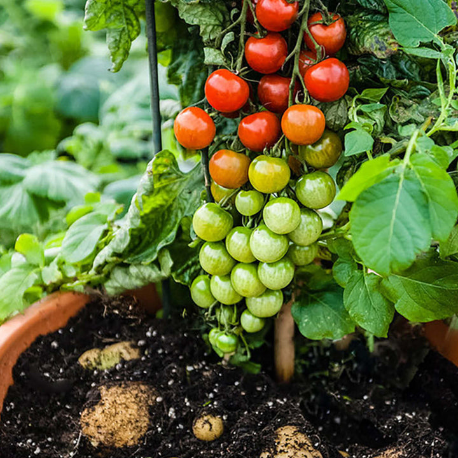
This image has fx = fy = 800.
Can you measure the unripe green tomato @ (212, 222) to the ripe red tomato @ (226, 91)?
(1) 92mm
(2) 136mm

(1) 92mm

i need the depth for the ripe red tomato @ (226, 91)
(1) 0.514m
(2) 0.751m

(1) 0.514m

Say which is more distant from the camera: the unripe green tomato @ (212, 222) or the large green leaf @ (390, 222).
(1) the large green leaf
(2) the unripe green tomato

(2) the unripe green tomato

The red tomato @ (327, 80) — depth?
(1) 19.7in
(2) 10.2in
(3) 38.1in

(1) 19.7in

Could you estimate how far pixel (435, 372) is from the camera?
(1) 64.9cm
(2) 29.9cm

(1) 64.9cm

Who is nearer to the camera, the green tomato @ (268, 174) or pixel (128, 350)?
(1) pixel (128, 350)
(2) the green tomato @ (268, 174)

(2) the green tomato @ (268, 174)

